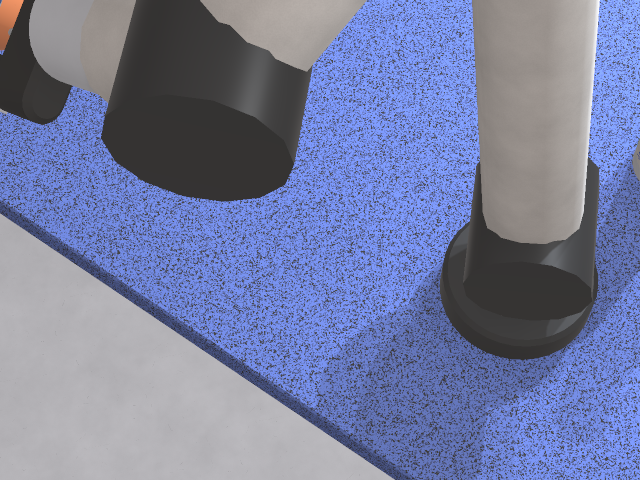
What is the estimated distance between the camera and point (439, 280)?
115.5 cm

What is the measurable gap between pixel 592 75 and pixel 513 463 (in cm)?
35.4

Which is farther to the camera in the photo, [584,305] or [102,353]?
[102,353]

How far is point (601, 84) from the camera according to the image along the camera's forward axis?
4.099 ft

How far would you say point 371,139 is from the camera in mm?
1221

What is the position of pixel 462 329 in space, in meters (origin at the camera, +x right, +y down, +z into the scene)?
(0.116, 0.073, 1.116)

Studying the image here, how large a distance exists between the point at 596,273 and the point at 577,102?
0.29m

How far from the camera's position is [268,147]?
66.6 centimetres

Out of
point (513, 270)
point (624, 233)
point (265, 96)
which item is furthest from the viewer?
point (624, 233)

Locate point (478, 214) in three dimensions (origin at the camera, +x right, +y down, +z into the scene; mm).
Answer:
(121, -19, 1040)

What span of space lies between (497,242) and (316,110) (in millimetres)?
290

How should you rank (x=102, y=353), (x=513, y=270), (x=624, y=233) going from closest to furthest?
1. (x=513, y=270)
2. (x=624, y=233)
3. (x=102, y=353)

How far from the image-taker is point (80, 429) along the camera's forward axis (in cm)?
190.4

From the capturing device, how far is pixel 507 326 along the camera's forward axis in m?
1.10

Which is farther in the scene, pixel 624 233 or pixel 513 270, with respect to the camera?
pixel 624 233

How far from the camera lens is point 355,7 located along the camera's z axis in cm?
67.0

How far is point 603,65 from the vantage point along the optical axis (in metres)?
1.26

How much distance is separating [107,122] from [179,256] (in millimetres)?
503

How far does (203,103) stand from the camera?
64.0 cm

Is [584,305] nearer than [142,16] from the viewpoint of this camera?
No

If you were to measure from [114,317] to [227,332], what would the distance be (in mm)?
881

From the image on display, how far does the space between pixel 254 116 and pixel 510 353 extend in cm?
52.1

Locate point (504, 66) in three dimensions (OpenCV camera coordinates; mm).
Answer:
(111, -104, 820)
